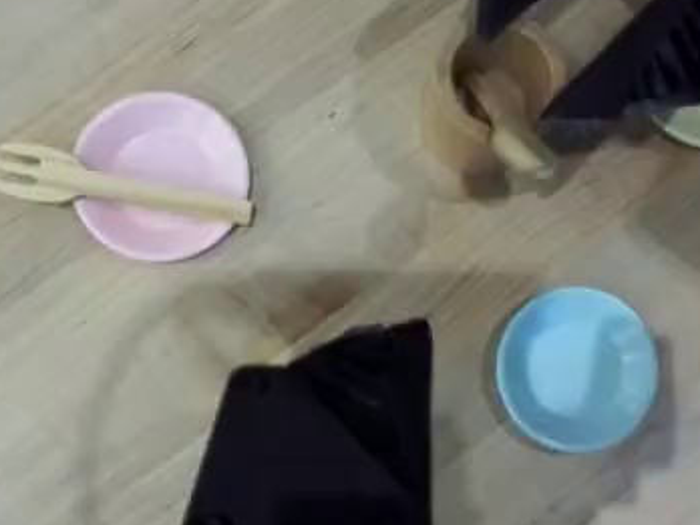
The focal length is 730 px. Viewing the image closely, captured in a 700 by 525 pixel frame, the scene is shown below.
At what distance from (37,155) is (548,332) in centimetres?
24.6

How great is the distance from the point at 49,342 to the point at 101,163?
0.085 m

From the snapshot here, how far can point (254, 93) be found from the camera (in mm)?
366

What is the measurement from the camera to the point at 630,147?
0.364 metres

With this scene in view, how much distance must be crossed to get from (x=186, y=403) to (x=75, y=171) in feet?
0.374

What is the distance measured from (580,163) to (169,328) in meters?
0.216

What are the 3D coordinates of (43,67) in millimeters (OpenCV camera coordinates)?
(-142, -91, 367)

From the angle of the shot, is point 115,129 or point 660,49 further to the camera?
point 115,129

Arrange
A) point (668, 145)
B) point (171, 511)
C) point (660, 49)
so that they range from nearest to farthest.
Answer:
1. point (660, 49)
2. point (171, 511)
3. point (668, 145)

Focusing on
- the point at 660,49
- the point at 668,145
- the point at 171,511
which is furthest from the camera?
the point at 668,145

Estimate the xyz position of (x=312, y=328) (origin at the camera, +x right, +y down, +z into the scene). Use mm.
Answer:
(-17, 32, 351)

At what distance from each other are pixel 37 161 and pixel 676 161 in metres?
0.306

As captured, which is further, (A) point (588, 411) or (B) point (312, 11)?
(B) point (312, 11)

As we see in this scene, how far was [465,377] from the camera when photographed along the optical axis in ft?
1.143

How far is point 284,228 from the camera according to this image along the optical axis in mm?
358

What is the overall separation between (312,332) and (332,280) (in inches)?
1.05

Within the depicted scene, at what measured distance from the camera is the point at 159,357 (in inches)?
13.76

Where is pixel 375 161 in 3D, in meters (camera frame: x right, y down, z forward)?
(0.013, -0.049, 0.362)

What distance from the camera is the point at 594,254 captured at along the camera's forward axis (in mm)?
357

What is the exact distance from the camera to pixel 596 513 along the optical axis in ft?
1.117

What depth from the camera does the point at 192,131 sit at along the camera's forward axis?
357mm

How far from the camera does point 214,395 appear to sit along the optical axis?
34.7 cm
